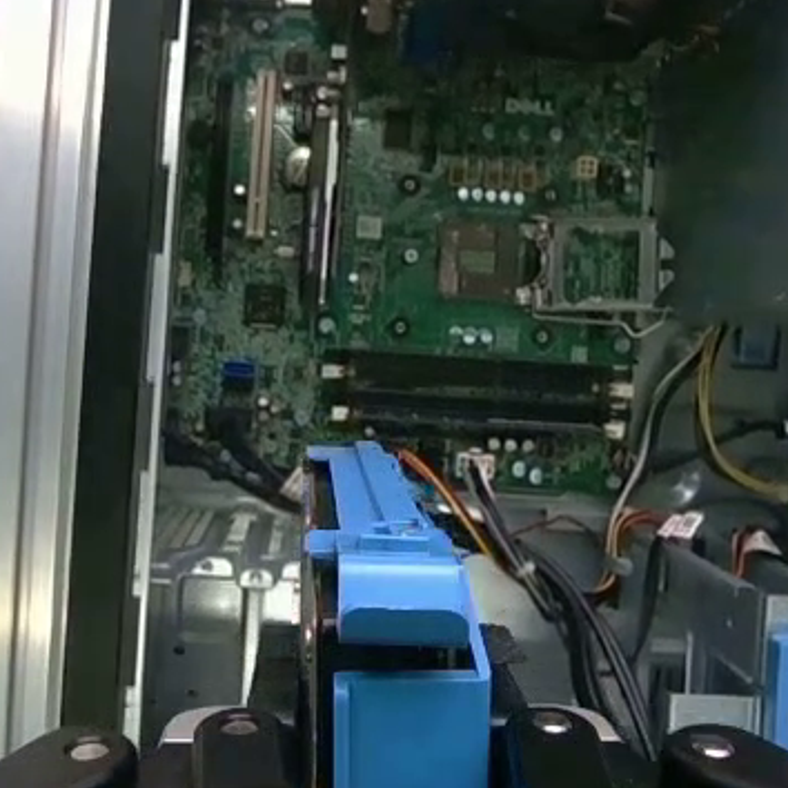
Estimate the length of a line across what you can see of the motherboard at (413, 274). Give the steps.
True size ≈ 20.6 cm
Edges: (397, 443), (435, 51)
Size in pixels = √((435 - 397)² + (443 - 51)²) = 394 px
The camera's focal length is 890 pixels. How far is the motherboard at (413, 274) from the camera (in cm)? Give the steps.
Distance = focal length × true size / size in pixels = 890 × 20.6 / 394 = 46.5 cm
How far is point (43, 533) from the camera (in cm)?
47.6
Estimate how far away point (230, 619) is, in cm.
47.4
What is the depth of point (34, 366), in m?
0.478
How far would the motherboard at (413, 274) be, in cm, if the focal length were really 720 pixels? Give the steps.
Distance = focal length × true size / size in pixels = 720 × 20.6 / 394 = 37.6 cm
